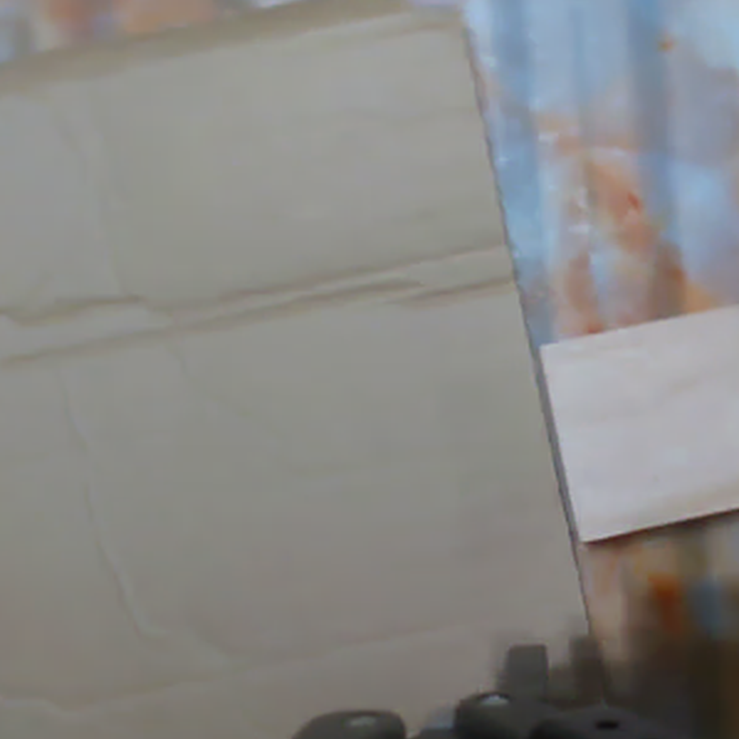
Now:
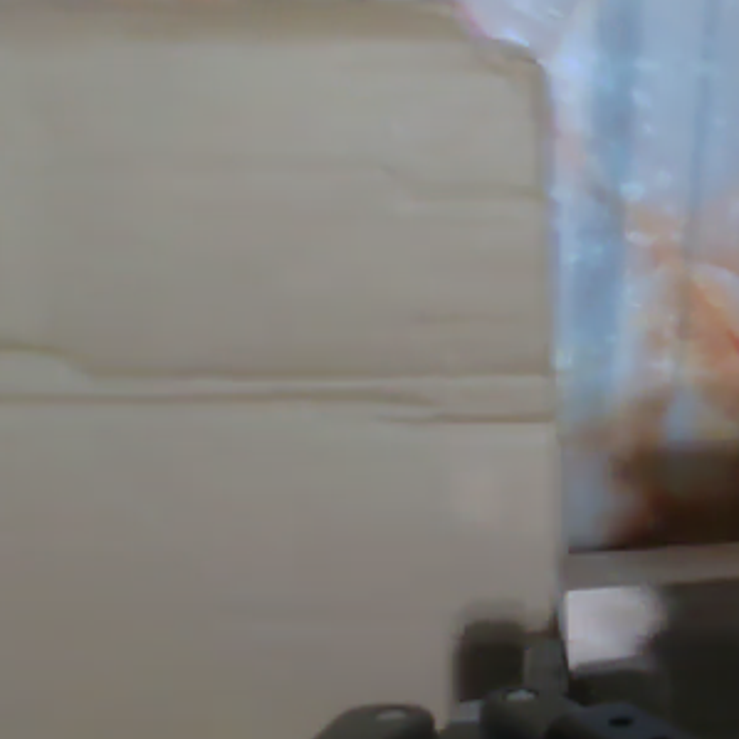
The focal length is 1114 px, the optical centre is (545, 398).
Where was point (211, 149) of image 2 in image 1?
[228, 125]
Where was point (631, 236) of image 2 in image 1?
[541, 136]
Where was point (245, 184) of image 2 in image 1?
[257, 146]
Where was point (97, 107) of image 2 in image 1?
[141, 111]
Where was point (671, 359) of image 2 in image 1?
[587, 223]
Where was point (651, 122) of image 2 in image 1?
[543, 50]
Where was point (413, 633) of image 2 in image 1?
[440, 459]
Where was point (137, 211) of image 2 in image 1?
[181, 181]
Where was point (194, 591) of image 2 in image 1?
[270, 458]
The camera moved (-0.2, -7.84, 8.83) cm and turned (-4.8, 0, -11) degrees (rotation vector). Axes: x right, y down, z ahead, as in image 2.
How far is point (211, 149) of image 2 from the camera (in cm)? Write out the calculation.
In image 1: (228, 125)
Lens distortion: small
Corrected for the turn = (228, 125) rotated by (4.8, 0, 11) degrees = (288, -33)
Shift in y = -33 - 149 = -182 px
Pixels from centre = -33 - 398 = -431 px
Depth = (focal length × move down - pixels from centre × move ahead) / shift = (1114 × (-7.84) - (-431) × 8.83) / (-182) = (-8733.76 - (-3805.73)) / (-182) = -4928.03 / (-182) = 27.1 cm
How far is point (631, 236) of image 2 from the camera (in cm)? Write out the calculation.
In image 1: (541, 136)
Lens distortion: small
Corrected for the turn = (541, 136) rotated by (4.8, 0, 11) degrees = (601, 40)
Shift in y = 40 - 236 = -196 px
Pixels from centre = 40 - 398 = -358 px
Depth = (focal length × move down - pixels from centre × move ahead) / shift = (1114 × (-7.84) - (-358) × 8.83) / (-196) = (-8733.76 - (-3161.14)) / (-196) = -5572.62 / (-196) = 28.4 cm
